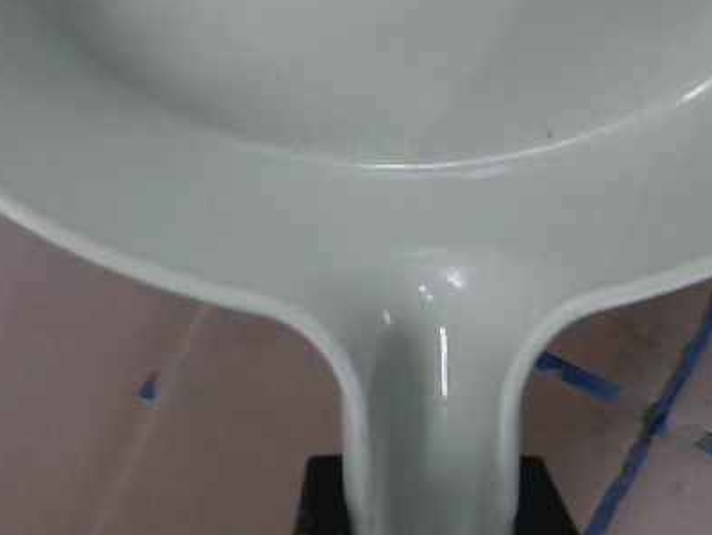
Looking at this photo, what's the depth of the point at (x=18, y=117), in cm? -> 16
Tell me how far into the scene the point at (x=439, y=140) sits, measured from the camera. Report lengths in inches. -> 7
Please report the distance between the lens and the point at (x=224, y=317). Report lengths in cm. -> 41
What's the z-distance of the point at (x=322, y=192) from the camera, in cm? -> 18
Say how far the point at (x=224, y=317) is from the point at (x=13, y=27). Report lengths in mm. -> 250
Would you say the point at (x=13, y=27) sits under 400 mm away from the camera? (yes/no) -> Yes
